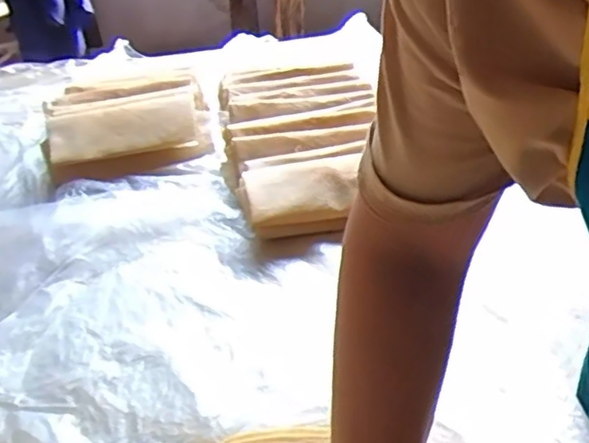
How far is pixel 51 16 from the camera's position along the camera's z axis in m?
2.609

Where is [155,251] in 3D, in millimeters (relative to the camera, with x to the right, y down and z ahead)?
(-191, 41, 837)

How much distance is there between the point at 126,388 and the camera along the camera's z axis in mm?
636

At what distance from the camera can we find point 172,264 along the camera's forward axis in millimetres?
786

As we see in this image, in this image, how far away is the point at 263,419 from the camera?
0.587 m

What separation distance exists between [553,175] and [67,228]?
0.705 metres

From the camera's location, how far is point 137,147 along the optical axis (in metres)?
1.012

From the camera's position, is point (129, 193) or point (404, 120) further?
point (129, 193)

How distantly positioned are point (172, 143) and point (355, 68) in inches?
15.50

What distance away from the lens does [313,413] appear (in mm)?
579

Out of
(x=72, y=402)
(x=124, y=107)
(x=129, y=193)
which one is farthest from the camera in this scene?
(x=124, y=107)

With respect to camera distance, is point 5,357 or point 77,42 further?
point 77,42

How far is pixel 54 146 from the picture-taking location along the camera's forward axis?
3.225 feet

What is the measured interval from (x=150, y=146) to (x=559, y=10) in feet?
2.787

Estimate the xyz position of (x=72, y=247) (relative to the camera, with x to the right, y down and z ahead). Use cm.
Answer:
(-30.1, 3.5, 82.8)

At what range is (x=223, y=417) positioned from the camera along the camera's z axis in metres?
0.592

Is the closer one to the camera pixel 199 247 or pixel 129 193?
pixel 199 247

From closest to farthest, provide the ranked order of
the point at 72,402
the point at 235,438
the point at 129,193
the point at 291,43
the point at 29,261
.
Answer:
1. the point at 235,438
2. the point at 72,402
3. the point at 29,261
4. the point at 129,193
5. the point at 291,43

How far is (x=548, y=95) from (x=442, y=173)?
0.084 metres

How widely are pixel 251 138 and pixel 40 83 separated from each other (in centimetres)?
70.0

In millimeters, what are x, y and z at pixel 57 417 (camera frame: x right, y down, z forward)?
(-237, 197, 611)

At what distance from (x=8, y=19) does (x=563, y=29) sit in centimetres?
262.0

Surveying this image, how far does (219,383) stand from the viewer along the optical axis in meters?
0.630
